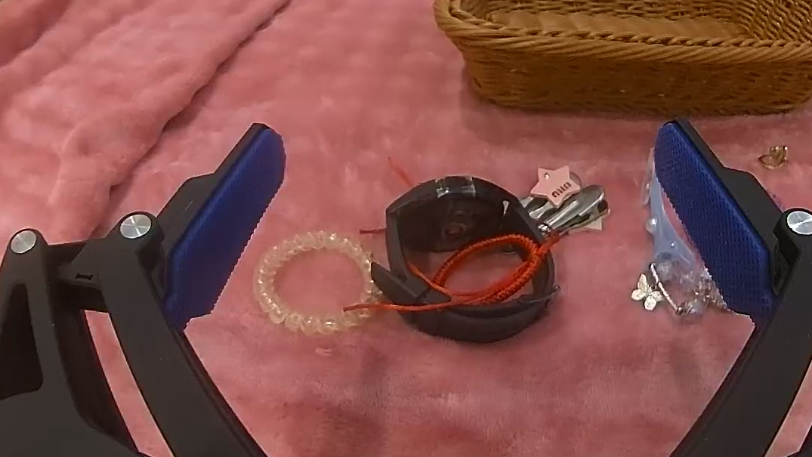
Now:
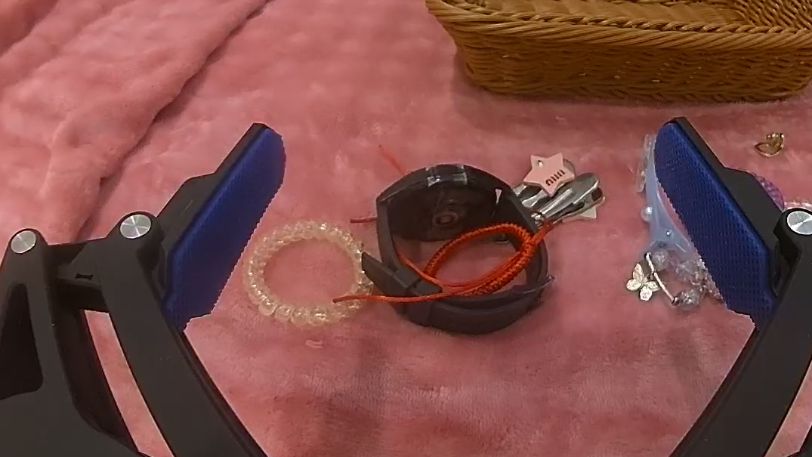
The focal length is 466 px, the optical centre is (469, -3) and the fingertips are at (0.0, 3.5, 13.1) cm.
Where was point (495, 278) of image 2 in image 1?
[503, 287]
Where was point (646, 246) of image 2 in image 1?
[651, 258]
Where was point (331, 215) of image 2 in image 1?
[341, 226]
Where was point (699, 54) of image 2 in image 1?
[703, 67]
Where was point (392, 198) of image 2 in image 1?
[401, 209]
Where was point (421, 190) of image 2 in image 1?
[430, 202]
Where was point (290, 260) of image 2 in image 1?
[301, 270]
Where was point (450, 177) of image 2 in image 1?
[459, 188]
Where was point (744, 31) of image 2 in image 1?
[748, 45]
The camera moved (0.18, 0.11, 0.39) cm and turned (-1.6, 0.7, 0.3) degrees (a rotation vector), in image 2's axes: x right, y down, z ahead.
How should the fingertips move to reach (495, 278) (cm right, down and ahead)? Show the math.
Match in image 1: (503, 287)
Lens distortion: too large to triangulate
Estimated depth ≈ 13.9 cm
Right of the camera ≈ 0.9 cm
Down from the camera ≈ 9.7 cm
From the fingertips = (right, down, depth) - fingertips = (0.9, 9.7, 13.9) - (0.0, 3.5, 13.1) = (0.9, 6.2, 0.8) cm
If I closed now, would that point be between the fingertips? no
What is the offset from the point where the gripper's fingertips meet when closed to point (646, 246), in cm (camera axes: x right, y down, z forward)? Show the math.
Match in image 1: (651, 258)
Lens distortion: too large to triangulate
Estimated depth ≈ 16.8 cm
Right of the camera ≈ 7.6 cm
Down from the camera ≈ 10.7 cm
From the fingertips = (right, down, depth) - fingertips = (7.6, 10.7, 16.8) - (0.0, 3.5, 13.1) = (7.6, 7.2, 3.7) cm
If I closed now, would that point be between the fingertips? no
